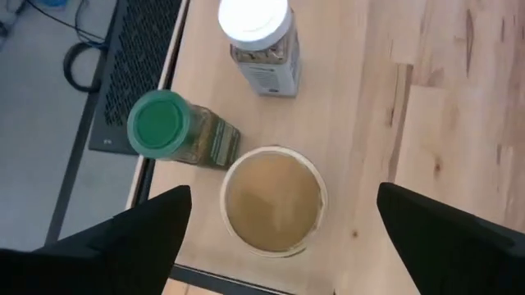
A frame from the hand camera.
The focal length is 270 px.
1. To set a cup at the far left of the pair in the image, next to which object should it go, the white-lidded jar near x=256, y=20 or the green-lidded jar near x=177, y=132?
The green-lidded jar.
2. To spot the green lid near the end of an edge-to-edge sweep of the photo, should the sweep begin at the left or right edge?
Right.
3. Someone behind the camera is looking at the white-lidded jar near x=256, y=20. Which way should they turn their head to see the green lid, right or left?
Left.
